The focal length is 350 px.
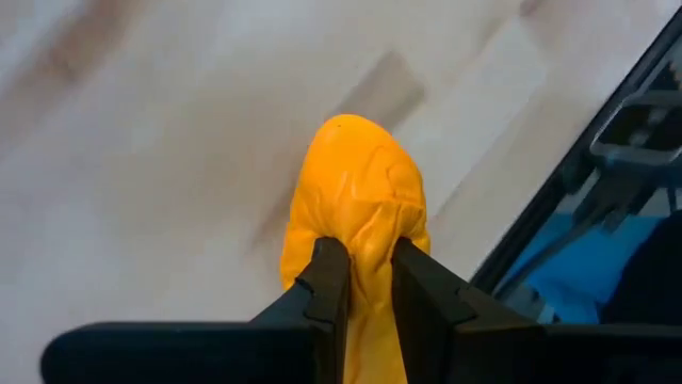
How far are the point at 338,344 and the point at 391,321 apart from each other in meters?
0.04

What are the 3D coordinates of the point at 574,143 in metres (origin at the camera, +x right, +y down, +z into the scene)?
(0.151, -0.034, 0.222)

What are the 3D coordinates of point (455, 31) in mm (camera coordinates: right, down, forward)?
(57, -83, 174)

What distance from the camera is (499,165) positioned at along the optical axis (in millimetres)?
204

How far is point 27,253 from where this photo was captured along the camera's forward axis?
0.13 m

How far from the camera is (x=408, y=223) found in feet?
0.33

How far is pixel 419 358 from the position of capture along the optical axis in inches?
2.97

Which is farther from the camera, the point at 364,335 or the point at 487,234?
the point at 487,234

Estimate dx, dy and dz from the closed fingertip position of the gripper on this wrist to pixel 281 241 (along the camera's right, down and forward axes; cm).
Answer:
(-4.0, 0.3, 5.6)

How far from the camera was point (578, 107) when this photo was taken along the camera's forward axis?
0.710ft

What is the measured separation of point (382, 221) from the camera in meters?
0.10

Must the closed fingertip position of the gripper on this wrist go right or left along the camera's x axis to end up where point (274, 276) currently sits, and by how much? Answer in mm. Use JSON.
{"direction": "left", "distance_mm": 44}

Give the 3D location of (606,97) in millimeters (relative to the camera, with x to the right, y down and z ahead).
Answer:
(173, -64, 224)

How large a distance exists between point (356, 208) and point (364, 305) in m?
0.03

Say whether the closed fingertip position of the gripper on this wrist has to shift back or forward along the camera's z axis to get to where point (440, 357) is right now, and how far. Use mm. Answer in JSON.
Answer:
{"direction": "back", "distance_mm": 46}

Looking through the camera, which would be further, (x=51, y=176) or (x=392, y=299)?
(x=51, y=176)

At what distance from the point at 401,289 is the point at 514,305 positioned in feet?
0.58

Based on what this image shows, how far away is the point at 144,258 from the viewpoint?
0.476ft

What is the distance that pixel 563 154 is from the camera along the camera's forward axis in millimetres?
221

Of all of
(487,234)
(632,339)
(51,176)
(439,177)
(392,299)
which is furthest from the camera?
(487,234)

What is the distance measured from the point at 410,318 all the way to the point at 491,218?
0.15 meters

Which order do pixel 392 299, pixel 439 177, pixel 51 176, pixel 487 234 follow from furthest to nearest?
pixel 487 234 → pixel 439 177 → pixel 51 176 → pixel 392 299

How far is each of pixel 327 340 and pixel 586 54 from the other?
245 mm

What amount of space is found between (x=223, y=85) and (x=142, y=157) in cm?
4.3

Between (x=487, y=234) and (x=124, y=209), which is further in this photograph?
(x=487, y=234)

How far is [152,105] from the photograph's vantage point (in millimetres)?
134

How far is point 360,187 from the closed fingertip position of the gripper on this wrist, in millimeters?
24
